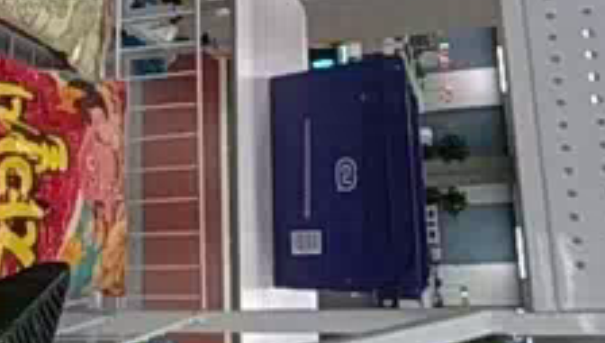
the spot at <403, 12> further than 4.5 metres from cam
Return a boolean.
false
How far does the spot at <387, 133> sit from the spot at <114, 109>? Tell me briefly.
Best guess: 0.91 metres.
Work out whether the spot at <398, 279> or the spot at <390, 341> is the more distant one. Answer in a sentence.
The spot at <398, 279> is further away.
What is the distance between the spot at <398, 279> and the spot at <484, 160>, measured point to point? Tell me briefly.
Somewhere around 8.75 metres.
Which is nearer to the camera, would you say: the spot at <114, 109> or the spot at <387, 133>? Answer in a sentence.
It looks like the spot at <114, 109> is nearer.
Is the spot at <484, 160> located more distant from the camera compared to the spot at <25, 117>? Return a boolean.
true
